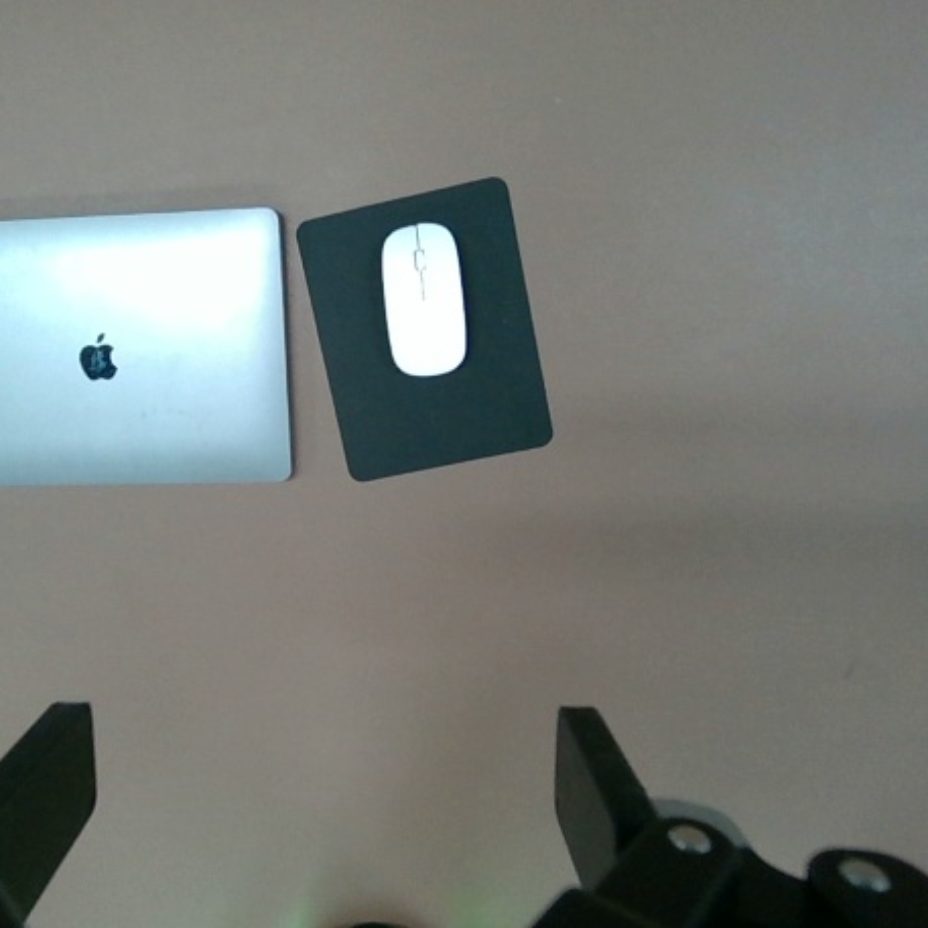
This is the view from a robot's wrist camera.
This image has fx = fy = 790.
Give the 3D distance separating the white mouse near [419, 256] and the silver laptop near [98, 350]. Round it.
Somewhere around 26 cm.

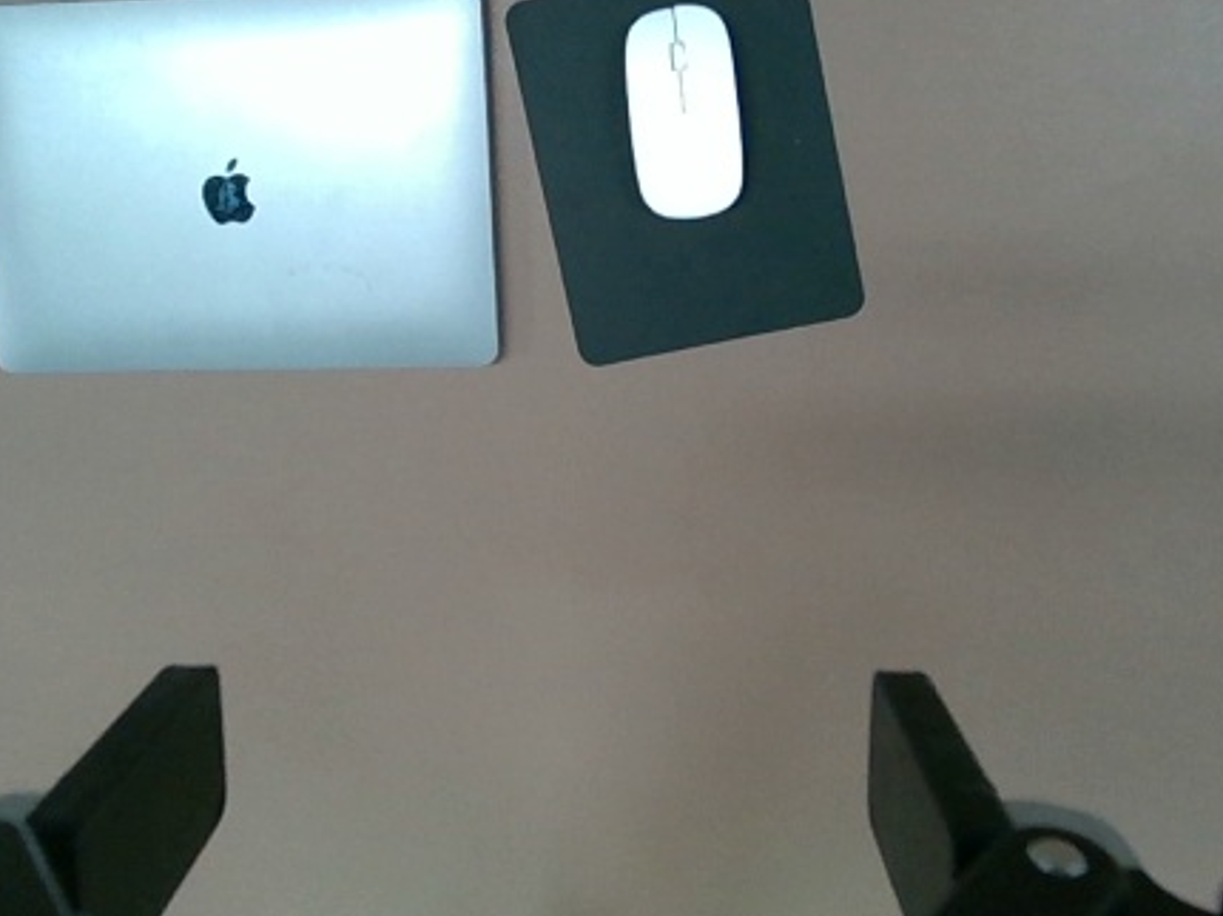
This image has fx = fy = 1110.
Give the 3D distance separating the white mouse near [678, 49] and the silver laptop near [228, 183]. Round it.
Somewhere around 26 cm.

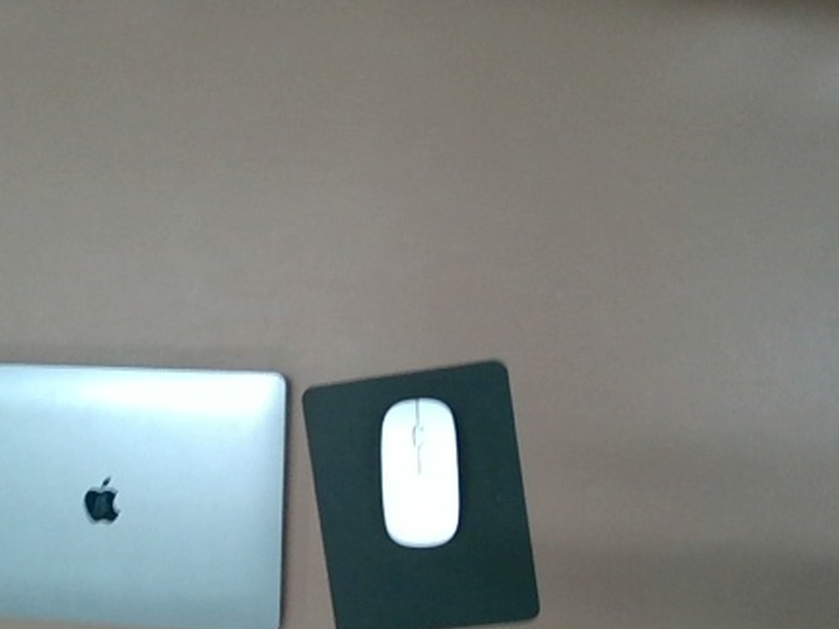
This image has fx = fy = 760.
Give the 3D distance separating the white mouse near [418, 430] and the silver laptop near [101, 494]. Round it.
Somewhere around 26 cm.

